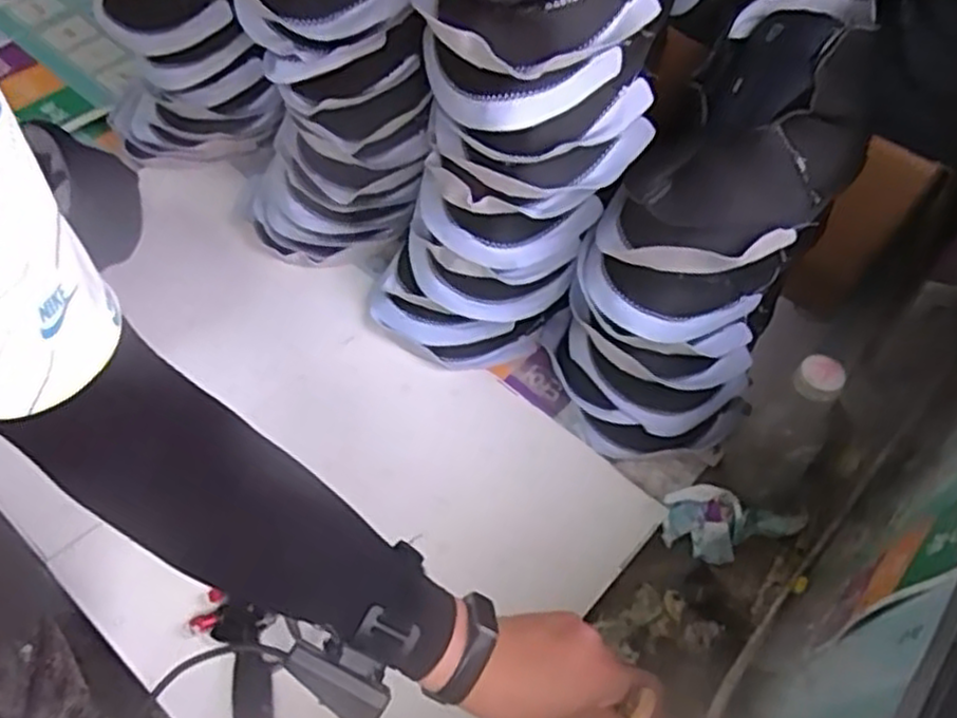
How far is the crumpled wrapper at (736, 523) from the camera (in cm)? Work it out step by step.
Edge pixels: (666, 494), (794, 534)
Real span ~ 12.9 cm
Apparent span = sqrt((794 - 666)**2 + (534 - 494)**2) = 134 px
Focal length ~ 780 px
Distance from the camera = focal length * real span / apparent span = 780 * 12.9 / 134 = 75.1 cm
